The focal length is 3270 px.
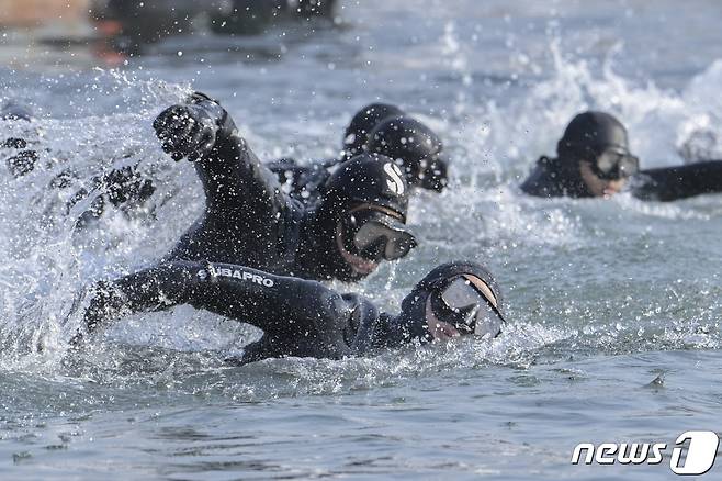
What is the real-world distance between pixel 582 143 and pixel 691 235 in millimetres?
1506

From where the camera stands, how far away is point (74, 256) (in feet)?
49.5

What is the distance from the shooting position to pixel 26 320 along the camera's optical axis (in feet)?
47.6

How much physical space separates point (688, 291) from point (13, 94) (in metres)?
4.70

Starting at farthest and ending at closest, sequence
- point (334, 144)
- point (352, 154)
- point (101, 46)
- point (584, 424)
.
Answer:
point (101, 46) → point (334, 144) → point (352, 154) → point (584, 424)

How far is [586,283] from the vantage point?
1919cm

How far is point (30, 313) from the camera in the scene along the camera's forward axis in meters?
14.5

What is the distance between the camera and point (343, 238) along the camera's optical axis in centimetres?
1522

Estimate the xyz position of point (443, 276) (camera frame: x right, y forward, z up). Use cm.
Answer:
(35, 1390, -15)

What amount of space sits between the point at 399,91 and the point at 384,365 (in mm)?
20775

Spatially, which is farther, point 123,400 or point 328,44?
point 328,44

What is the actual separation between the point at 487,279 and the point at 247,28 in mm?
30836

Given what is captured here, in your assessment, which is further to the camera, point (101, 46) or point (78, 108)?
point (101, 46)

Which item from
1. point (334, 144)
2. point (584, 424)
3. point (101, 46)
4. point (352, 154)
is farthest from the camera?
point (101, 46)

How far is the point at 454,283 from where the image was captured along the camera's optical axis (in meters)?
13.8

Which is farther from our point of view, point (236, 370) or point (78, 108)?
point (78, 108)

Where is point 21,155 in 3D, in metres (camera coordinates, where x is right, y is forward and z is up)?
(-1.75, 16.84, 0.44)

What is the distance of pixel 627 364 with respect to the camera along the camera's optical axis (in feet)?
49.9

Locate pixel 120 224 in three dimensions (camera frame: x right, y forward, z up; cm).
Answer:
(-131, 1781, 9)

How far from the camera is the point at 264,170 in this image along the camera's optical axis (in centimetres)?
1544

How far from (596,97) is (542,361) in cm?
1855

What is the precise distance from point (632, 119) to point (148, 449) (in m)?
19.8

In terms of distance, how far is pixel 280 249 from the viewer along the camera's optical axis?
15648mm
